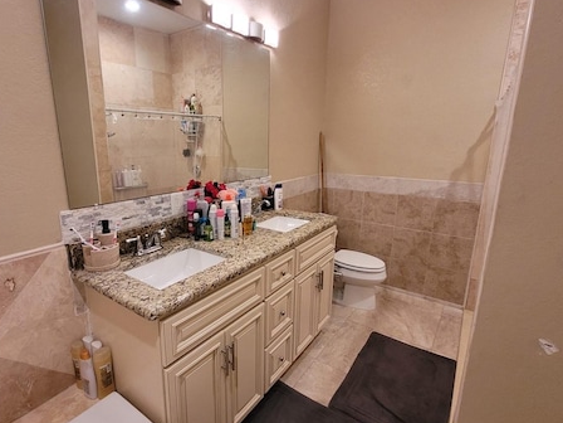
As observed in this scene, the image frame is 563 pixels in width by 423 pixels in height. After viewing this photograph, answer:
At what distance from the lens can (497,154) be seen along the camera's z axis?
206 cm

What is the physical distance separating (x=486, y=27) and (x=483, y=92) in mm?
417

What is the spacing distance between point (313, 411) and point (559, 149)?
1.48 meters

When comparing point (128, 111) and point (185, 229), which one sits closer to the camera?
point (128, 111)

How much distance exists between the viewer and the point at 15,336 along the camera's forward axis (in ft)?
3.12

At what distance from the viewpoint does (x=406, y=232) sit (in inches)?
108

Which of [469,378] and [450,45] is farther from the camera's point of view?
[450,45]

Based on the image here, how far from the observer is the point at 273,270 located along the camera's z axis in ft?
4.77

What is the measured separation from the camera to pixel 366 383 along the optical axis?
1.83 metres

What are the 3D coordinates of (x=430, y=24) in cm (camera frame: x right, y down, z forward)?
(105, -136, 242)

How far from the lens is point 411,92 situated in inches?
100

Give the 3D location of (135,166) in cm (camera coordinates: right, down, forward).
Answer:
(-71, -21, 138)

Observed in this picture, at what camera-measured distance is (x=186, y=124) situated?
1643mm

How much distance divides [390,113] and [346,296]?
60.2 inches

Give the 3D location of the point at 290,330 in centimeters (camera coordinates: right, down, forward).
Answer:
(3, 66, 172)

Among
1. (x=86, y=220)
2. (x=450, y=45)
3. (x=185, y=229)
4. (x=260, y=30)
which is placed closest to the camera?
(x=86, y=220)

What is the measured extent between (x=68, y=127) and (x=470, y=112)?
2.53 meters

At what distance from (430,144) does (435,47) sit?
688 millimetres

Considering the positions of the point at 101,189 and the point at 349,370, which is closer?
the point at 101,189

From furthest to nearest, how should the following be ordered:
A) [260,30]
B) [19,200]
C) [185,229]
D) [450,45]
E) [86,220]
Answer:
[450,45] > [260,30] > [185,229] > [86,220] > [19,200]

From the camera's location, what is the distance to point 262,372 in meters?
1.49

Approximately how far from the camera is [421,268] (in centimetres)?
274

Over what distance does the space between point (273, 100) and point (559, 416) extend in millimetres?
2054
